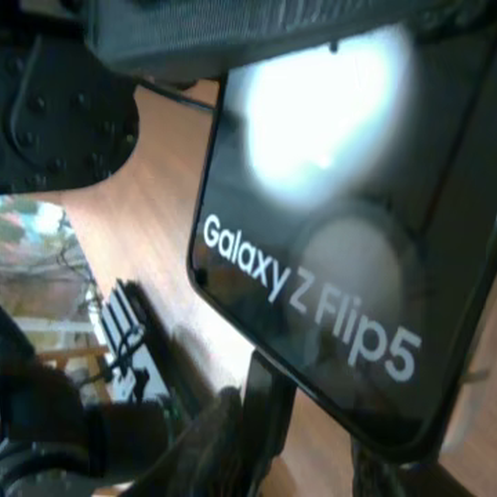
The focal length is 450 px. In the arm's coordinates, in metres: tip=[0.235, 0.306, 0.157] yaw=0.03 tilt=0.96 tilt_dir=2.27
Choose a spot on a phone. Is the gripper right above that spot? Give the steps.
Phone: pixel (394, 133)
Where the gripper would land: (304, 411)
Gap right in the image ≈ 0.039 m
Gap up in the image ≈ 0.041 m
Image right, in the arm's axes = (cos(yaw), sin(yaw)) = (cos(0.03), sin(0.03)) = (1.000, 0.030)
Image up, in the arm's axes = (-sin(yaw), cos(yaw)) = (-0.030, 1.000)
Move = gap right * image right + gap up * image up = 0.039 * (1.000, 0.030) + 0.041 * (-0.030, 1.000) = (0.038, 0.042) m
Target = tip + move = (0.235, 0.306) + (0.038, 0.042) = (0.273, 0.348) m
Length of the move = sqrt(0.038^2 + 0.042^2) = 0.057 m
Lined up (within 0.02 m)? 0.057 >= 0.02, so no
